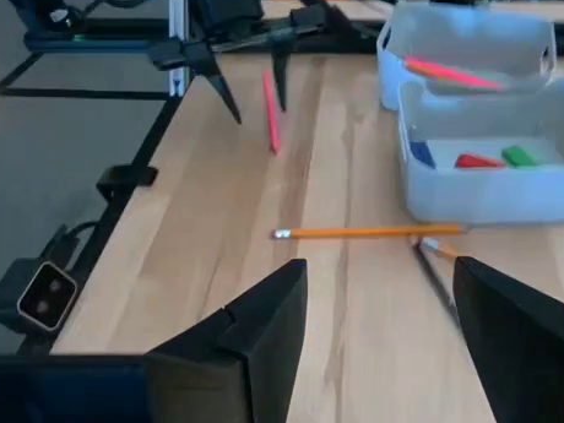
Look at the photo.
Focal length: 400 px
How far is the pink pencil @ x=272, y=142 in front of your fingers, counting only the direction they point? The fingertips would draw even with the pink pencil @ x=272, y=142 after a forward move of 14.2 in.
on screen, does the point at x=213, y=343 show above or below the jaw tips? In the 2D image, the point at x=213, y=343 is below the jaw tips.
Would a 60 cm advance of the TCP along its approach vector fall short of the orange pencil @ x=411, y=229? no
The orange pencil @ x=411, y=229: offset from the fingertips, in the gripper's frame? Measured from the fingertips in the tool frame, the orange pencil @ x=411, y=229 lies 2.2 in right, 3.8 in down and 9.7 in forward.
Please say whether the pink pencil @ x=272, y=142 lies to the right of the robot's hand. no
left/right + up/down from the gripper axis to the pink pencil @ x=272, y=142 The in-plane displacement from the gripper axis to the pink pencil @ x=272, y=142 amounts to 3.6 in left and 1.5 in down.
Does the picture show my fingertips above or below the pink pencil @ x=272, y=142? In the picture, the fingertips are below the pink pencil @ x=272, y=142.
